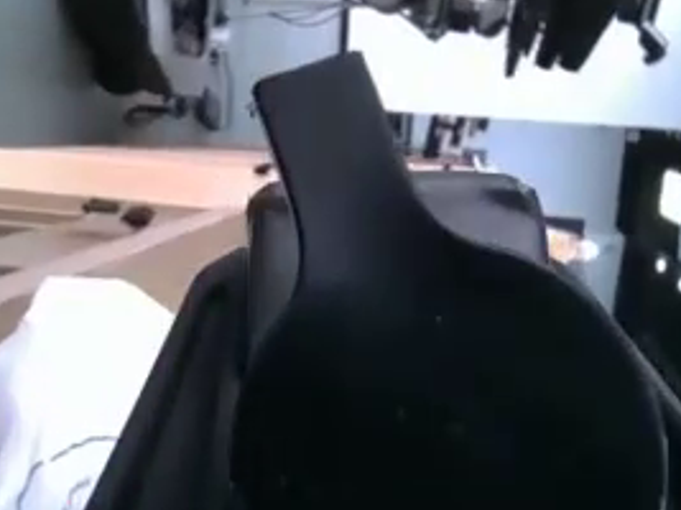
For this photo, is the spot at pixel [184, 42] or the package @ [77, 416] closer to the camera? The package @ [77, 416].
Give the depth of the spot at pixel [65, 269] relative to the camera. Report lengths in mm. 439 millimeters.
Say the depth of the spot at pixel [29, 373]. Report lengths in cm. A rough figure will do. That's 35 centimeters.
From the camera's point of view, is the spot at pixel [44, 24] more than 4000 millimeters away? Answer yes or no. no
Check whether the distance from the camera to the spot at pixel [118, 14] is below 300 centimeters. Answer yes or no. yes
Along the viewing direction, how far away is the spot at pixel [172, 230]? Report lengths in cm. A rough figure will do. 63 centimeters or so.
